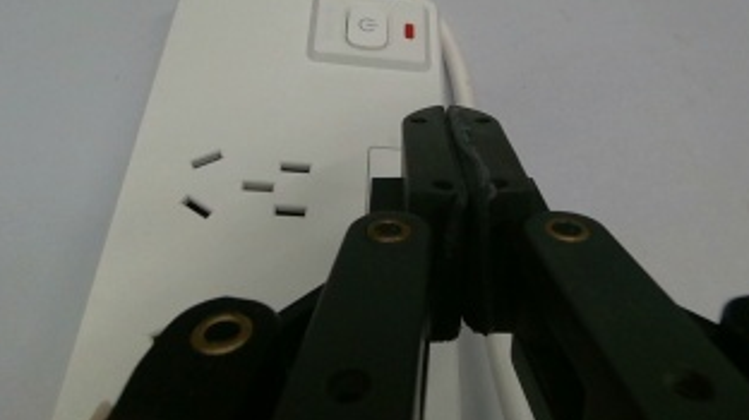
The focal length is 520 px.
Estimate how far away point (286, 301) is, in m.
0.123
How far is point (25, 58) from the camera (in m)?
0.172
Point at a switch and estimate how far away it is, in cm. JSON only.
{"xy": [366, 18], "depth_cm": 16.8}
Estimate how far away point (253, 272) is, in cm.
12.5
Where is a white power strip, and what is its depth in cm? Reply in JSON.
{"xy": [298, 66], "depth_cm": 15.8}
